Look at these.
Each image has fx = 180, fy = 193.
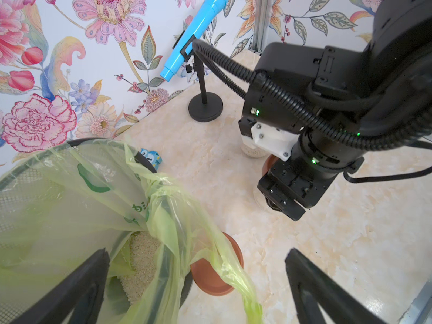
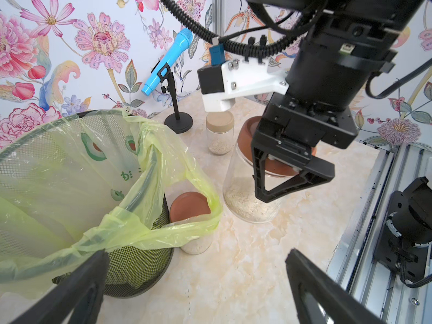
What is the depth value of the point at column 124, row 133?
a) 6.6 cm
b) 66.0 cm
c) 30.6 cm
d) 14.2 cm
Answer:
c
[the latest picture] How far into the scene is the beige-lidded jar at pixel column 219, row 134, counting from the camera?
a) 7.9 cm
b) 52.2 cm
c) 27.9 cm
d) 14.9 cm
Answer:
b
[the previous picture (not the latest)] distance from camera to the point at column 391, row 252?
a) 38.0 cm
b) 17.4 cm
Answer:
a
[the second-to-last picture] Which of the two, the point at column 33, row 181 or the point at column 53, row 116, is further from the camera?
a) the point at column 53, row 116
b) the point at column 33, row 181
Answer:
a
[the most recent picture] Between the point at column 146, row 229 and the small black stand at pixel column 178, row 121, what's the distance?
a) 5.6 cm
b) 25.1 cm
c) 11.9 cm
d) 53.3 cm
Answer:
d
